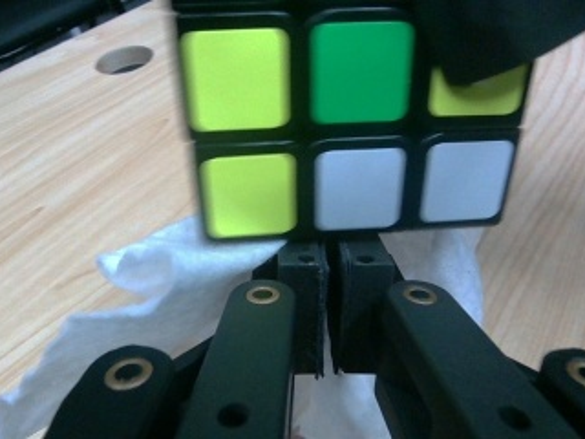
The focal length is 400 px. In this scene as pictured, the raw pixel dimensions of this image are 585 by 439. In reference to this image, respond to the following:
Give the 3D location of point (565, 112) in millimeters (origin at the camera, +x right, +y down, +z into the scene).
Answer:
(170, -67, 250)

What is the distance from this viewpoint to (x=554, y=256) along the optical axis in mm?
182

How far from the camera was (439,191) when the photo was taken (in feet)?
0.20

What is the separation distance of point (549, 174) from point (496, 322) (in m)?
0.10

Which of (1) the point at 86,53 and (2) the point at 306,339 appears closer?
(2) the point at 306,339

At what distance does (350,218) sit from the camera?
6.3 centimetres

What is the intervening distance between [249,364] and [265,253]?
42 millimetres

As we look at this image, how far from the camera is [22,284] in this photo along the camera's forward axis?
0.19 meters

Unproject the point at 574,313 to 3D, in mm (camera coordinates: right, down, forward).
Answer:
(115, 38, 163)

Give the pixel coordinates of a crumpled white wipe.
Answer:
(169,282)

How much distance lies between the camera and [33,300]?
0.598 ft

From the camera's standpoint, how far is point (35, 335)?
170 mm

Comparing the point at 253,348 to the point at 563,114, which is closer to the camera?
the point at 253,348

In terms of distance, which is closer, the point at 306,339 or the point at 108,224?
the point at 306,339

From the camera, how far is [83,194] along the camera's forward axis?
0.23 metres

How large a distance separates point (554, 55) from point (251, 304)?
1.069 feet

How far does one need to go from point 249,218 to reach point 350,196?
0.02m

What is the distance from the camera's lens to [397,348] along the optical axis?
74 millimetres
